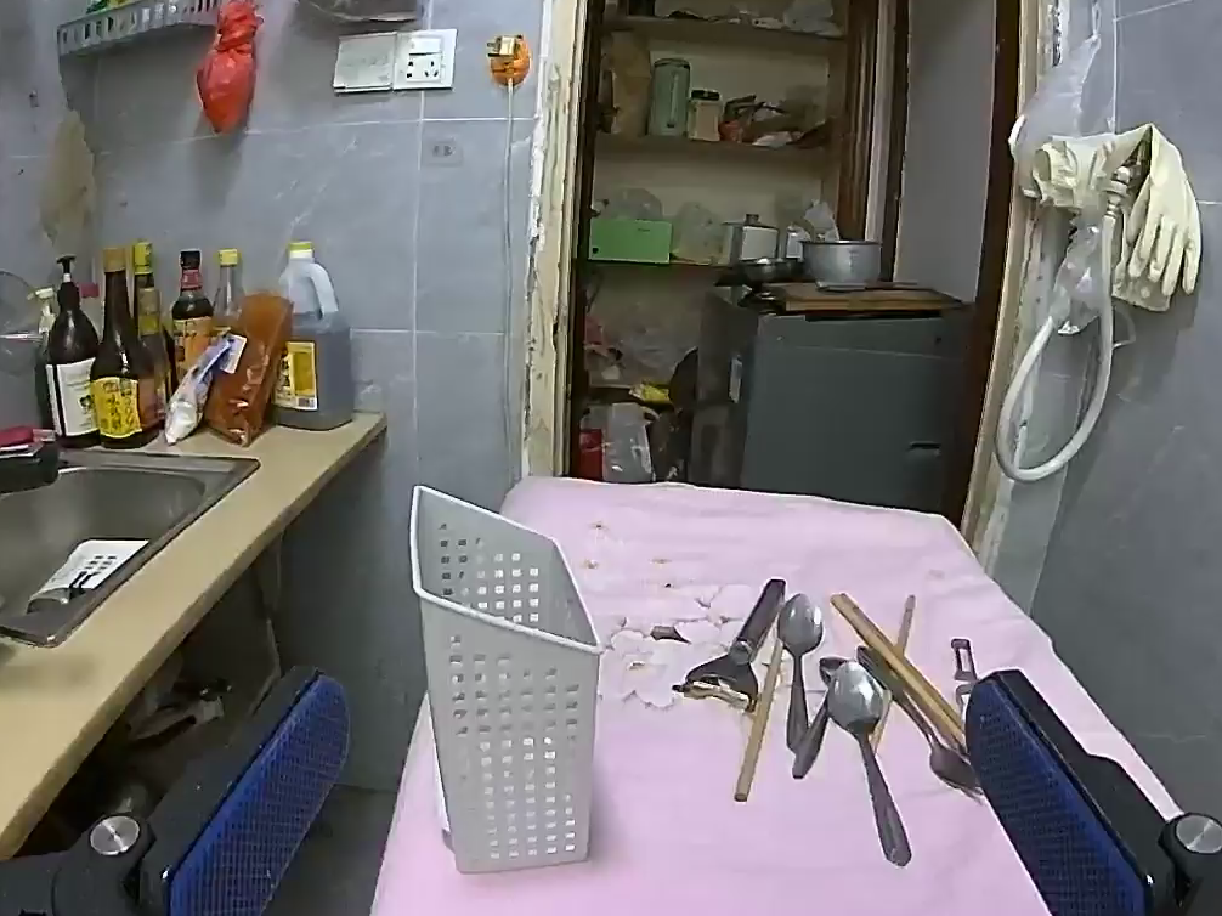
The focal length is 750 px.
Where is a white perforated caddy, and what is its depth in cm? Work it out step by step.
Location: (507, 699)
Opposite edges: (427, 684), (599, 662)
Span in the image = √((599 − 427)² + (684 − 662)²) = 173 px
True span ≈ 7.1 cm
Distance from the camera = focal length × true span ÷ span in the image = 750 × 7.1 ÷ 173 = 30.8 cm
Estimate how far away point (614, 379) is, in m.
2.286
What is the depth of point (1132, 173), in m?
0.776
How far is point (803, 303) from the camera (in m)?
1.395
